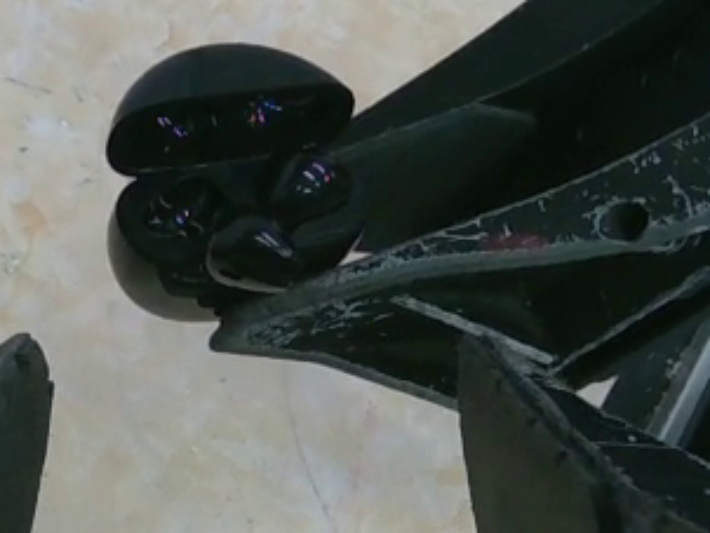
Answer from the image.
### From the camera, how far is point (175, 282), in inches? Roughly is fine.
approximately 6 inches

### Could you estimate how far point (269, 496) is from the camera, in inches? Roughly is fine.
approximately 16 inches

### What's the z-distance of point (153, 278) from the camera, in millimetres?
approximately 162 millimetres

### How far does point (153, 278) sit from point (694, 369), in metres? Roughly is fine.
approximately 0.42 metres

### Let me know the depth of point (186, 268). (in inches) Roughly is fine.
approximately 6 inches

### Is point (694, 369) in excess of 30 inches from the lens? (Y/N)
N

